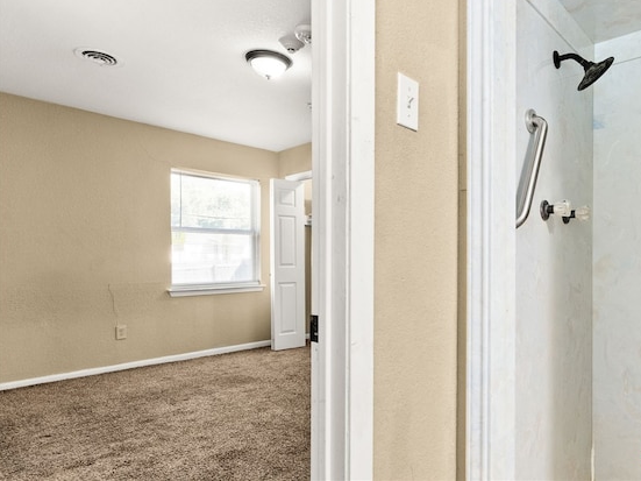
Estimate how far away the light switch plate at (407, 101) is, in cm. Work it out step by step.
Edges: (407, 75), (406, 128)
True size ≈ 11.5 cm
Size in pixels = sqrt((407 - 406)^2 + (128 - 75)^2) = 53 px
Focal length ≈ 420 px
Depth = focal length * true size / size in pixels = 420 * 11.5 / 53 = 91.1 cm
